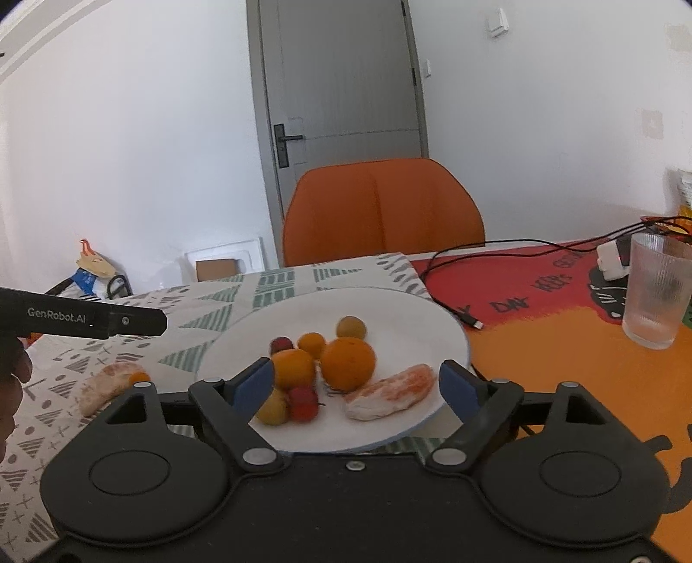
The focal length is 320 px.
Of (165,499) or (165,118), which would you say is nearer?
(165,499)

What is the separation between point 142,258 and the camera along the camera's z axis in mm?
1625

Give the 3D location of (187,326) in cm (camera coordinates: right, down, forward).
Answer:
(-21.2, 5.1, 36.7)

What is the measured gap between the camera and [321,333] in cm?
30.6

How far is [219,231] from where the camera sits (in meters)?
1.65

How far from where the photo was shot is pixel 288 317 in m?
0.31

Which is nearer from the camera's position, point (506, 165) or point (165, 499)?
point (165, 499)

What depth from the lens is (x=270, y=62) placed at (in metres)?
1.35

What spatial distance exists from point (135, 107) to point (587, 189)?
209.0 cm

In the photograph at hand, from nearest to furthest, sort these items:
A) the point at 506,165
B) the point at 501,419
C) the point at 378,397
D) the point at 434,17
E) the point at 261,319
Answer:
the point at 501,419 → the point at 378,397 → the point at 261,319 → the point at 506,165 → the point at 434,17

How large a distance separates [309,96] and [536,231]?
1.28 m

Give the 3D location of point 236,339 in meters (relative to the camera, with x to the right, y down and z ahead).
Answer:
(-0.107, 0.048, 0.272)

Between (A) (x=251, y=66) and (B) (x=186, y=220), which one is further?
(B) (x=186, y=220)

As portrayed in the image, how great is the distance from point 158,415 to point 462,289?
15.17 inches

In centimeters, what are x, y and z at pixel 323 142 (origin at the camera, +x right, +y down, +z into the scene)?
(-16.5, -74.3, 155.1)

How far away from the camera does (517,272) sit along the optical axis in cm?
42.9

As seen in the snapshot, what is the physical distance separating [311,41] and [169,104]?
84.0cm

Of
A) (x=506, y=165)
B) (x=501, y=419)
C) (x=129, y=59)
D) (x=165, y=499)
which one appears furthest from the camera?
(x=129, y=59)

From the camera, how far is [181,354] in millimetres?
306

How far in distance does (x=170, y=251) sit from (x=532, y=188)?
1.79m

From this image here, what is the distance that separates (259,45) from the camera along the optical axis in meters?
1.30

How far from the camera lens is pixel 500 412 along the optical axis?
2.84 inches

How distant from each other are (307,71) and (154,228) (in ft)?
3.98
